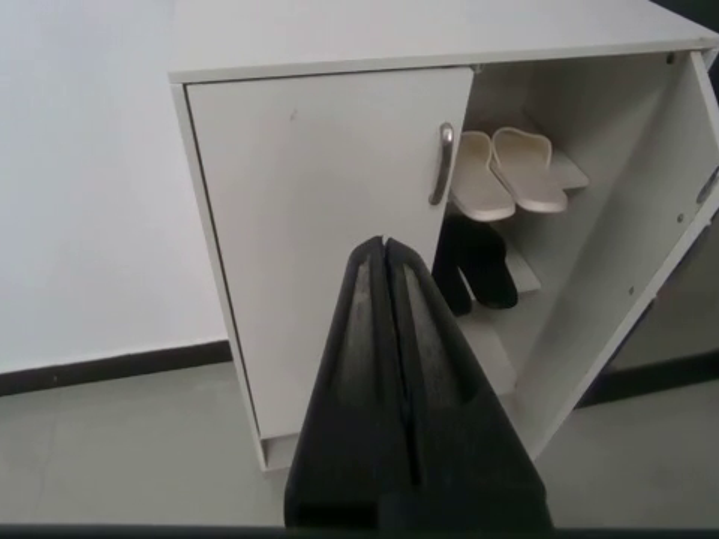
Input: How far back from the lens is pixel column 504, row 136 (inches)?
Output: 25.5
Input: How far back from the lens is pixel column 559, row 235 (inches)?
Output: 29.3
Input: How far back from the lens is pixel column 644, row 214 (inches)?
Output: 23.1
